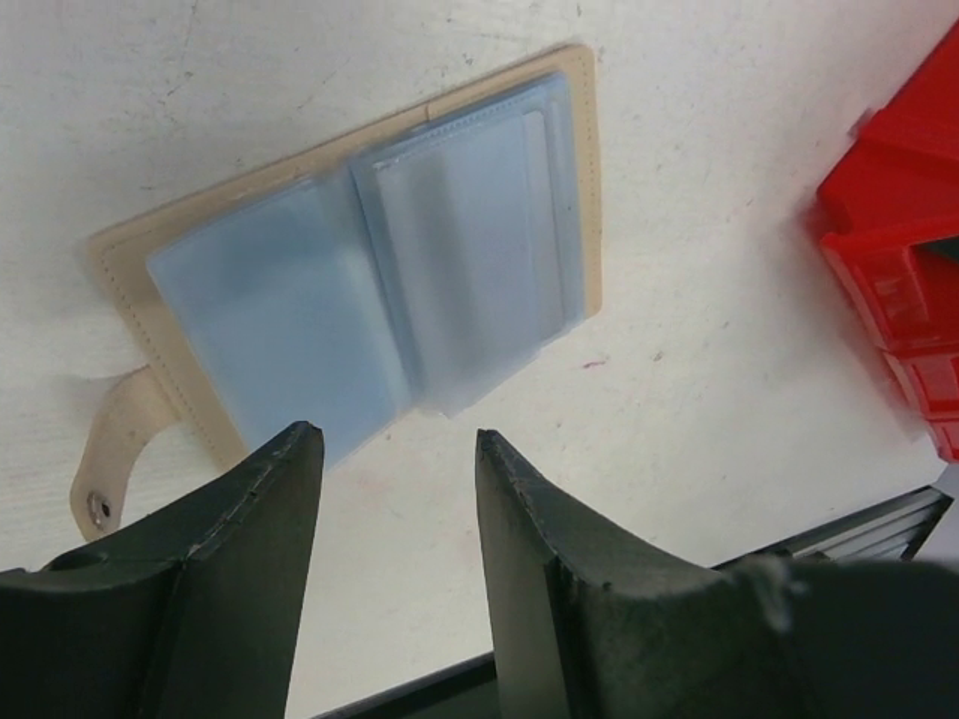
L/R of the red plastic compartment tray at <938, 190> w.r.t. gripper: Right.
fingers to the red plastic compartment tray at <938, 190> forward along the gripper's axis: 14 cm.
